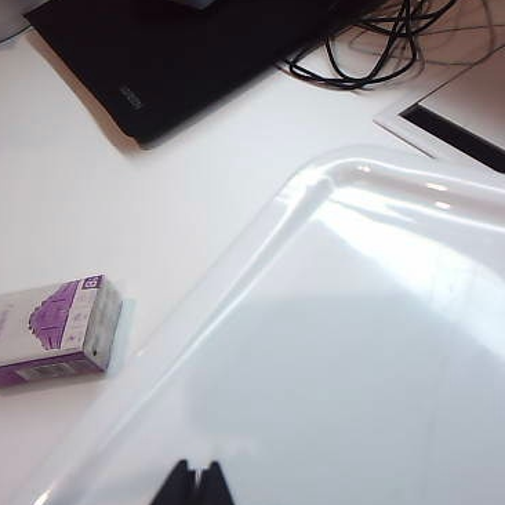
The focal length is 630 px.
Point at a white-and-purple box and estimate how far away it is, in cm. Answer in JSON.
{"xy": [47, 331], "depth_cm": 34.5}
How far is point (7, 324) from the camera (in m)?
0.36
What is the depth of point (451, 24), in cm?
47.0
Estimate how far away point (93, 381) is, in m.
0.35
